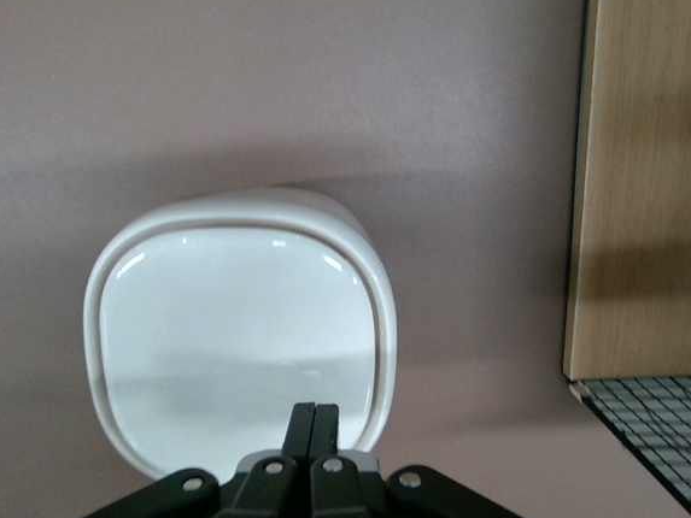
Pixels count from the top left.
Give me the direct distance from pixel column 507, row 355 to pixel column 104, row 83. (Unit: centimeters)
~33.3 cm
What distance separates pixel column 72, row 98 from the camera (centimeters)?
~30.0 cm
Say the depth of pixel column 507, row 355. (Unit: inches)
~13.4 in
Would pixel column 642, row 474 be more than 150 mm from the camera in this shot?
yes
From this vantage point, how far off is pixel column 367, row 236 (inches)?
~12.3 in
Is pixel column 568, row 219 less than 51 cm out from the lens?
yes
